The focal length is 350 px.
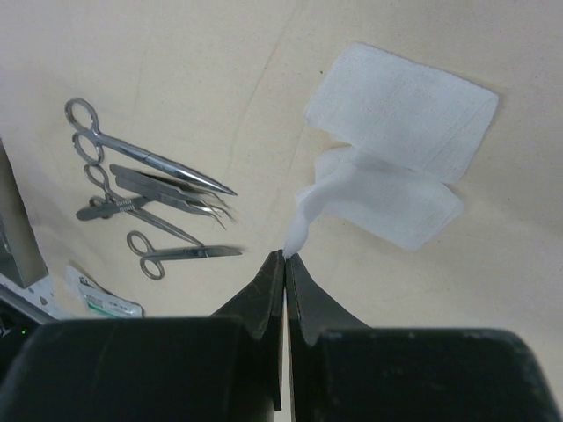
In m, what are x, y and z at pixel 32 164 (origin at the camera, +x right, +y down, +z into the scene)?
(-0.249, -0.050, 0.331)

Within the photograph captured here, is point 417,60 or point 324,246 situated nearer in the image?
point 417,60

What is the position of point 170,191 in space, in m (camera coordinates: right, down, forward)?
(-0.088, -0.019, 0.257)

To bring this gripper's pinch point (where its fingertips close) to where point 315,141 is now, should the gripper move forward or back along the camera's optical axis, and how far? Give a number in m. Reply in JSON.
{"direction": "forward", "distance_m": 0.045}

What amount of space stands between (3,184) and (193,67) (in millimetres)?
292

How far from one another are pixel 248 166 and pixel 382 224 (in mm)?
91

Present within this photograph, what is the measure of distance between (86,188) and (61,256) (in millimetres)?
138

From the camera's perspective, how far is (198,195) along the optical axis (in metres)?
0.255

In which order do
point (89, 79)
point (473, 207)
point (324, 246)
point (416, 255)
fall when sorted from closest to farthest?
point (473, 207), point (416, 255), point (324, 246), point (89, 79)

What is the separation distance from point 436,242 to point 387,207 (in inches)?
1.30

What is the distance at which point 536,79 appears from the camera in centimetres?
13.8

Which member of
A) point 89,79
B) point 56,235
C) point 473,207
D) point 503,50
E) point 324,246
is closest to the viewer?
point 503,50

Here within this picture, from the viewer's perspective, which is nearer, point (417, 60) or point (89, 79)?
point (417, 60)

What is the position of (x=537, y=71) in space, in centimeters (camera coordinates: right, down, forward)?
(10.0, -5.8, 13.7)

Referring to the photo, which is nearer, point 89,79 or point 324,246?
point 324,246

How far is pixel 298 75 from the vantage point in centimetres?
18.0

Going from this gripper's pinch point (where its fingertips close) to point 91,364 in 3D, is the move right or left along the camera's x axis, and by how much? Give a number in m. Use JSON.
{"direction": "left", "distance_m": 0.016}

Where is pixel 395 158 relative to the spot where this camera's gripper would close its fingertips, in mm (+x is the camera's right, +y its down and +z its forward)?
(56, -47, 27)

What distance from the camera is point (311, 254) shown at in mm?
235

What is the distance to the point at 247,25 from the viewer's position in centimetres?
17.9

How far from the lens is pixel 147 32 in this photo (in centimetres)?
20.7

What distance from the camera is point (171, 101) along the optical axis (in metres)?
0.225

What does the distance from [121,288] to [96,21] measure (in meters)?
0.262

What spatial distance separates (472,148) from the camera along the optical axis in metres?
0.159

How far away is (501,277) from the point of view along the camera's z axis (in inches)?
7.25

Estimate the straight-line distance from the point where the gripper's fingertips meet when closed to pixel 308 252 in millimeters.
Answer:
88

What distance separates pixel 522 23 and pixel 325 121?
90mm
